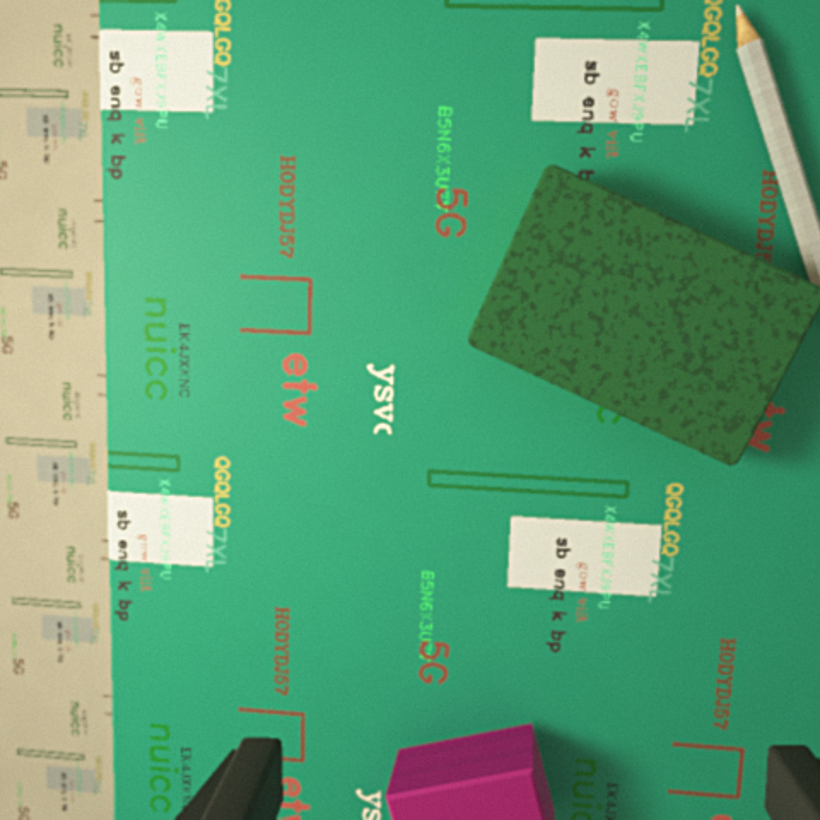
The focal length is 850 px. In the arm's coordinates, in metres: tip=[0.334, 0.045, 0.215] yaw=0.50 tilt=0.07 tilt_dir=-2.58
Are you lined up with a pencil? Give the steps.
Pencil: pixel (788, 166)
Spot straight below the gripper: (524, 516)
Error right in the picture: about 0.082 m
Error up in the picture: about 0.121 m
Picture right, in the arm's axes = (cos(yaw), sin(yaw)) = (cos(0.50), sin(0.50)) = (0.878, 0.479)
Picture up, in the arm's axes = (-sin(yaw), cos(yaw)) = (-0.479, 0.878)
Move = error right * picture right + error up * picture up = 0.082 * (0.878, 0.479) + 0.121 * (-0.479, 0.878) = (0.014, 0.146) m
Goal = tip + move = (0.334, 0.045) + (0.014, 0.146) = (0.348, 0.191) m
Distance to move = sqrt(0.014^2 + 0.146^2) = 0.147 m
Lined up (within 0.02 m)? 0.147 >= 0.02, so no
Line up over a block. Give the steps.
Block: pixel (472, 779)
Spot straight below the gripper: (524, 516)
Error right in the picture: about -0.016 m
Error up in the picture: about -0.082 m
Picture right, in the arm's axes = (cos(yaw), sin(yaw)) = (cos(0.50), sin(0.50)) = (0.878, 0.479)
Picture up, in the arm's axes = (-sin(yaw), cos(yaw)) = (-0.479, 0.878)
Move = error right * picture right + error up * picture up = -0.016 * (0.878, 0.479) + (-0.082) * (-0.479, 0.878) = (0.025, -0.080) m
Goal = tip + move = (0.334, 0.045) + (0.025, -0.080) = (0.359, -0.035) m
Distance to move = sqrt(0.025^2 + (-0.080)^2) = 0.084 m
Lined up before moving (within 0.02 m)? 0.084 >= 0.02, so no
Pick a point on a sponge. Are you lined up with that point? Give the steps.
Sponge: pixel (644, 315)
Spot straight below the gripper: (524, 516)
Error right in the picture: about 0.037 m
Error up in the picture: about 0.073 m
Picture right, in the arm's axes = (cos(yaw), sin(yaw)) = (cos(0.50), sin(0.50)) = (0.878, 0.479)
Picture up, in the arm's axes = (-sin(yaw), cos(yaw)) = (-0.479, 0.878)
Move = error right * picture right + error up * picture up = 0.037 * (0.878, 0.479) + 0.073 * (-0.479, 0.878) = (-0.002, 0.082) m
Goal = tip + move = (0.334, 0.045) + (-0.002, 0.082) = (0.332, 0.127) m
Distance to move = sqrt((-0.002)^2 + 0.082^2) = 0.082 m
Lined up (within 0.02 m)? 0.082 >= 0.02, so no
